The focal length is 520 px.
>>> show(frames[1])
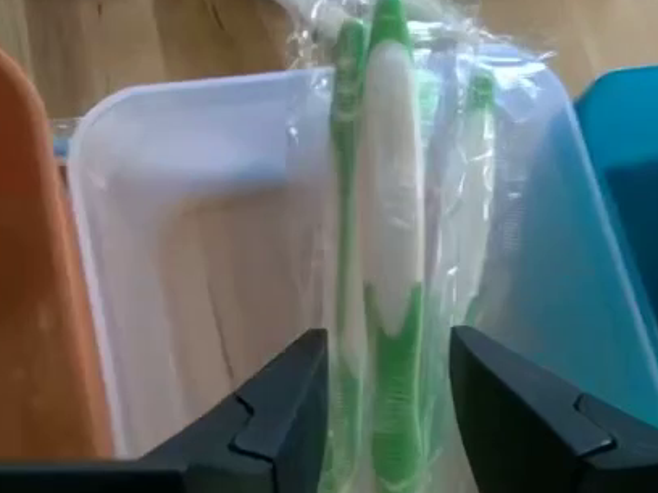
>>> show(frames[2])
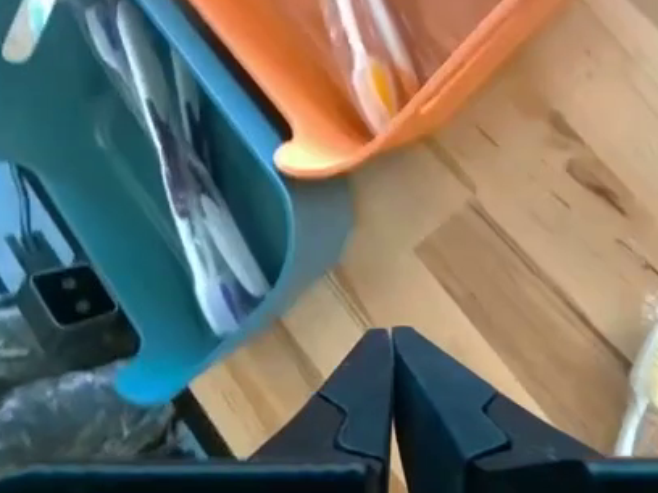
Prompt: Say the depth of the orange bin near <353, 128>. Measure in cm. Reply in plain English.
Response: Around 23.3 cm.

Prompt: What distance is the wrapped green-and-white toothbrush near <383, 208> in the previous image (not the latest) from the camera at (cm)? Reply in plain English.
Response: About 11.1 cm.

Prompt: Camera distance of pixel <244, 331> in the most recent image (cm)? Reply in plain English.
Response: Roughly 21.2 cm.

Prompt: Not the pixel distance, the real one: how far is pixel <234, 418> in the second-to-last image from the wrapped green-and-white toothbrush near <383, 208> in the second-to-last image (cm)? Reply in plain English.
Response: roughly 5.9 cm

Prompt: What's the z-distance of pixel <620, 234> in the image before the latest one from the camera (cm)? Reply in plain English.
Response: 13.0 cm, roughly.

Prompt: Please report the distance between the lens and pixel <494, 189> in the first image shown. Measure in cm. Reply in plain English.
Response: About 14.1 cm.

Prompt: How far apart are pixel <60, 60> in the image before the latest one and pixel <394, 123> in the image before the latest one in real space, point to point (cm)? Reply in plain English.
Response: The distance is about 14.0 cm.

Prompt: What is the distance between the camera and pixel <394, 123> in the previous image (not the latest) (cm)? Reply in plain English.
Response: 10.9 cm.

